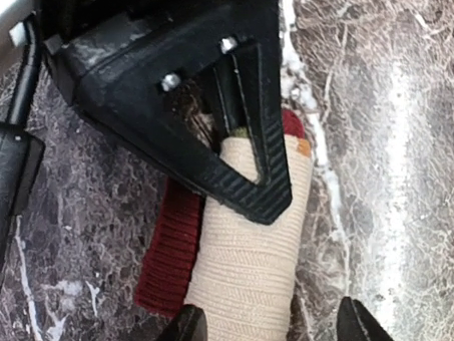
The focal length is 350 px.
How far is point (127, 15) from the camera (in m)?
0.078
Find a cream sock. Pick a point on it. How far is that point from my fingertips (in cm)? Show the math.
Where the fingertips would meet: pixel (271, 315), depth ~ 9.0 cm
Cream sock: pixel (243, 284), depth ~ 10.8 cm
Forward = object depth - fingertip depth = 10.8 - 9.0 = 1.8 cm
Right of the fingertips ~ -0.9 cm
Down from the fingertips ~ -0.2 cm
Distance = sqrt(forward**2 + right**2 + down**2) = sqrt(1.8**2 + (-0.9)**2 + (-0.2)**2) = 2.0 cm
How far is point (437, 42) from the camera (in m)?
0.161
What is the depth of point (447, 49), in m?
0.159
